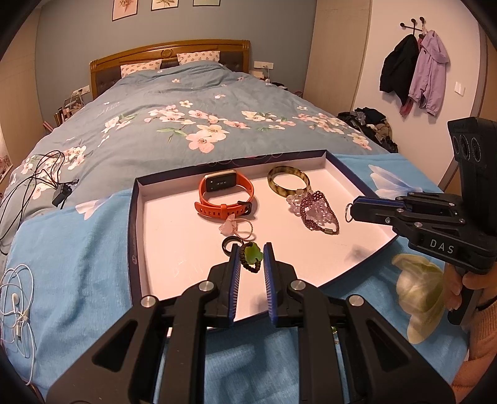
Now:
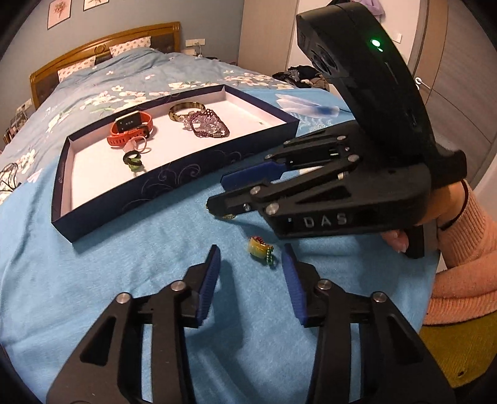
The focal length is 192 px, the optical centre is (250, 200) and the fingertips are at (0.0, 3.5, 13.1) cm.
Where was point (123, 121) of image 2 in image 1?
[214, 179]
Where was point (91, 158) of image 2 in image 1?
[170, 220]
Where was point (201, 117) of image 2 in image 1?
[310, 199]
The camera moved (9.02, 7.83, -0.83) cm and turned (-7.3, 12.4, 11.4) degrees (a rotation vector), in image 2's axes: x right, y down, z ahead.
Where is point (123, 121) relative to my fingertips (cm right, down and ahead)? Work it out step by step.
Same point in image 1: (214, 179)
Lens distortion: too large to triangulate
Depth by eye ≈ 22.0 cm
Right of the camera ≈ -18.9 cm
Down from the camera ≈ -11.8 cm
Offset = (right, down, depth) - fingertips = (-18.9, -11.8, 22.0) - (0.0, 3.5, 13.1) = (-18.9, -15.3, 8.9) cm
If I closed now, would that point be between the fingertips? no
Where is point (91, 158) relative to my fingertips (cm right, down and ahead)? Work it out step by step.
Same point in image 1: (170, 220)
Lens distortion: too large to triangulate
Depth by eye ≈ 18.9 cm
Right of the camera ≈ -21.7 cm
Down from the camera ≈ -5.8 cm
Offset = (right, down, depth) - fingertips = (-21.7, -5.8, 18.9) - (0.0, 3.5, 13.1) = (-21.7, -9.3, 5.8) cm
If I closed now, would that point be between the fingertips? no
